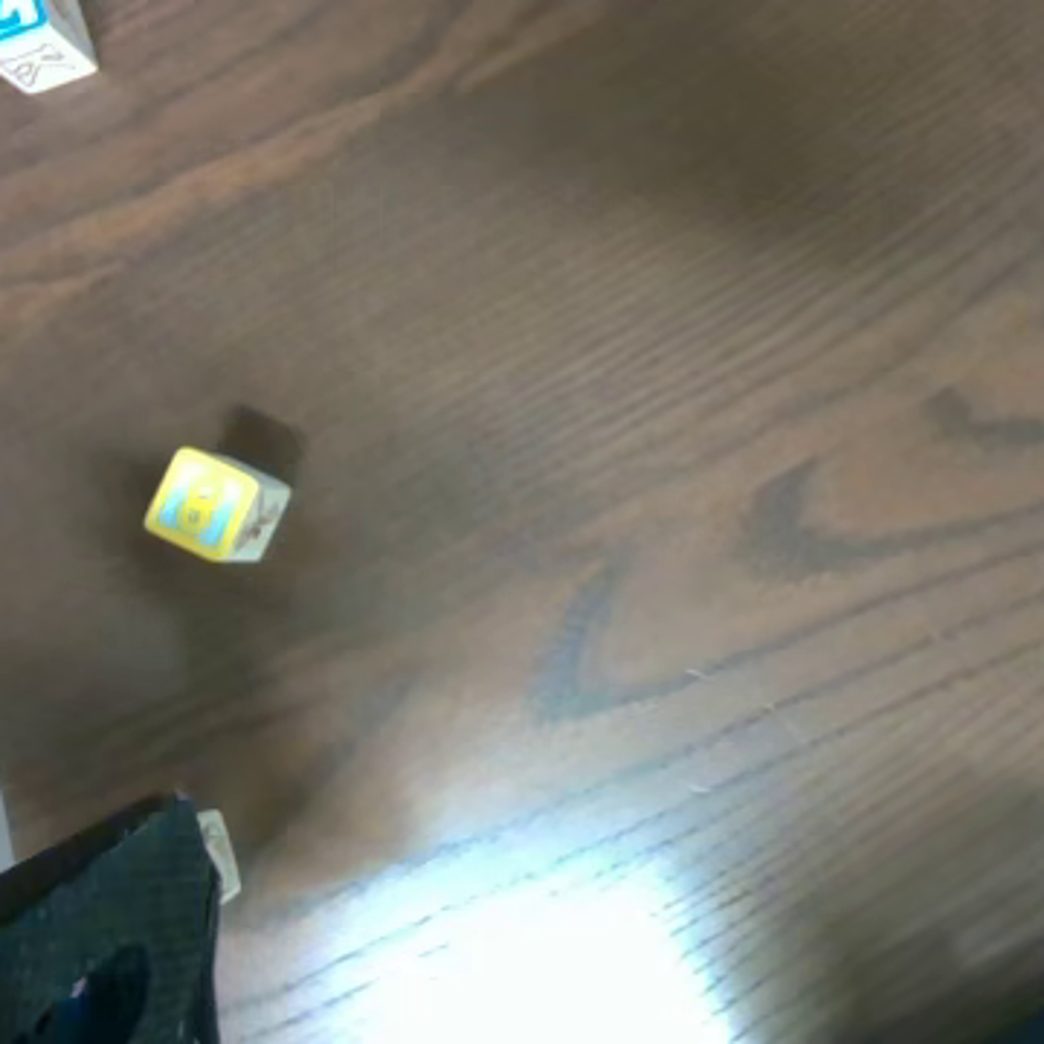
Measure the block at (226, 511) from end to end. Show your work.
Actual span ≈ 3.8 cm
Edges: (163, 484), (272, 532)
Span in pixels = √((272 − 163)² + (532 − 484)²) = 119 px
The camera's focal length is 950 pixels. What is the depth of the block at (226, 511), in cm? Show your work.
Distance = focal length × actual span / span in pixels = 950 × 3.8 / 119 = 30.3 cm
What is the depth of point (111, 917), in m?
0.081
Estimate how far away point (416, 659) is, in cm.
33.5
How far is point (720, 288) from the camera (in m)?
0.339
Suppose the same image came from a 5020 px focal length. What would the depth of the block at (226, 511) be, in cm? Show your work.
Distance = focal length × actual span / span in pixels = 5020 × 3.8 / 119 = 160.3 cm
